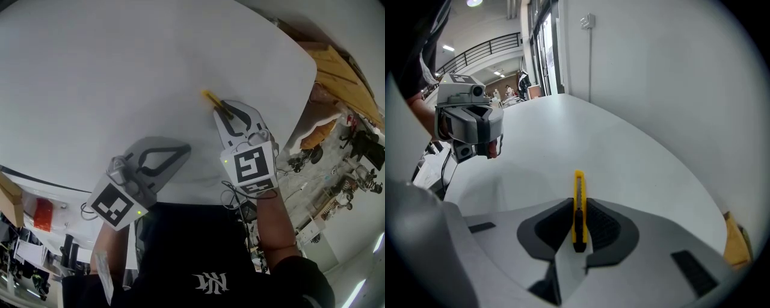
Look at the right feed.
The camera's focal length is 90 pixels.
Point column 531, row 82 lies at roughly 3145 millimetres from the camera.
The depth of point column 644, row 88 is 273 millimetres.
Between point column 529, row 76 and point column 534, row 114, the nearer to the camera turns out to be point column 534, row 114.
The estimated distance from point column 534, row 114 to point column 556, row 139 is 282 millimetres.
Given point column 649, row 152 and point column 531, row 180, the farther one from the lens is point column 649, row 152.
The actual distance between point column 529, row 76 and point column 531, row 82 is close to 285 millimetres.
Point column 556, row 139 is at a depth of 233 millimetres.
